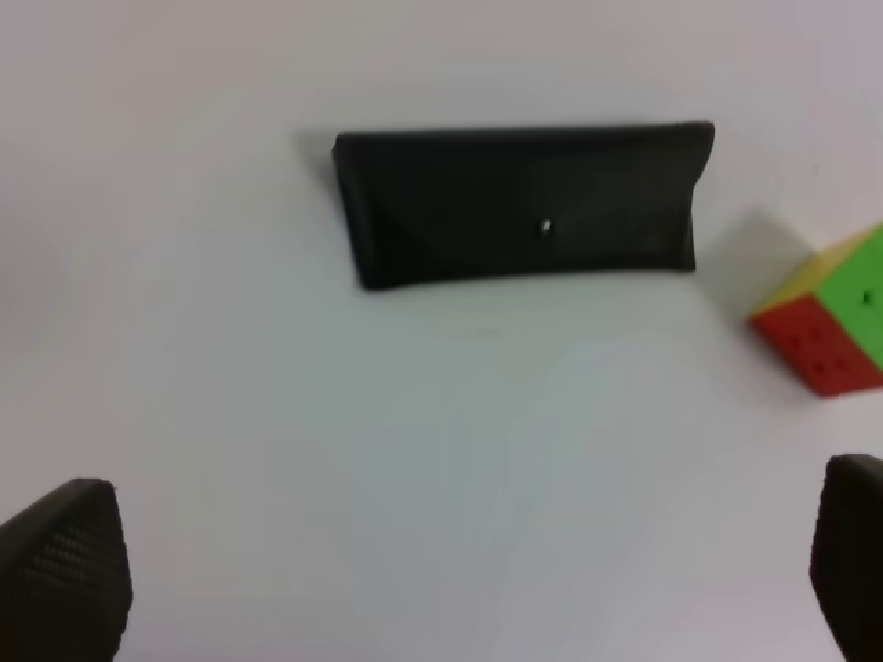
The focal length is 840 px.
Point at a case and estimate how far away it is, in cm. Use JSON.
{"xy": [522, 202], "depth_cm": 37.1}
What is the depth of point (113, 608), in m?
0.117
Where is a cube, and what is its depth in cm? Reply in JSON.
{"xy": [828, 320], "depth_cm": 35.5}
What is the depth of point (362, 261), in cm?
38.0
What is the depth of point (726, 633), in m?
0.375
